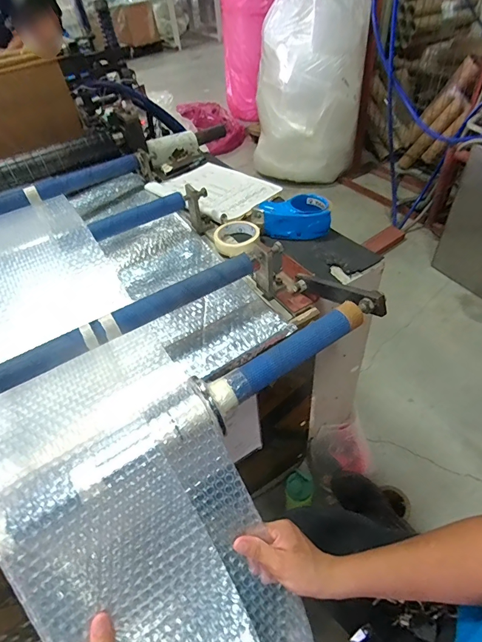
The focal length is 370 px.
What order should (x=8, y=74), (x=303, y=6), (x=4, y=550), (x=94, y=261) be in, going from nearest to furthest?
(x=4, y=550) → (x=94, y=261) → (x=8, y=74) → (x=303, y=6)

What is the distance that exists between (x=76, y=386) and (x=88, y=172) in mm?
620

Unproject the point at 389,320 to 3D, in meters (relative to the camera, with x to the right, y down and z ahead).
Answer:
(0.605, -0.004, 1.507)

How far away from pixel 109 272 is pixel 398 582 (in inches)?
22.25

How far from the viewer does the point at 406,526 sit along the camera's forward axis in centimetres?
90.7

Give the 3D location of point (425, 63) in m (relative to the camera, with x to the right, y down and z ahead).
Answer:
(1.081, -1.513, 2.169)

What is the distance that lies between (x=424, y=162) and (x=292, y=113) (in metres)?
0.910

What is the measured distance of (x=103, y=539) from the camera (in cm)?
36.8

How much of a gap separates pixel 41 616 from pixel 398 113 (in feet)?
9.376

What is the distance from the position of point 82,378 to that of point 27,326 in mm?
157

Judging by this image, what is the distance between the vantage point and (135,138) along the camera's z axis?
101.1cm

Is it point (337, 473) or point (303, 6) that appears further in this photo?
point (303, 6)

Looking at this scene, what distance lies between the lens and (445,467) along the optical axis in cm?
115.9

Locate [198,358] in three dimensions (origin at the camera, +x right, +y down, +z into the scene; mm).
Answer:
(-65, 57, 568)

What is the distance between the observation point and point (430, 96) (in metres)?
2.180

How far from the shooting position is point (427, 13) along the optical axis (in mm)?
2127

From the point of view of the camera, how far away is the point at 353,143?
2390mm

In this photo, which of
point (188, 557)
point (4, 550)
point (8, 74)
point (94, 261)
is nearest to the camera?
point (4, 550)

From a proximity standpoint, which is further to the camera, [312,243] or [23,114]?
[23,114]

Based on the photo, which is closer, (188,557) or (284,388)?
(188,557)

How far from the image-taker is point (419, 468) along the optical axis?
1170mm

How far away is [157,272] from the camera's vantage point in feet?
2.388

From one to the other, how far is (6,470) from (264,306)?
41.5 cm
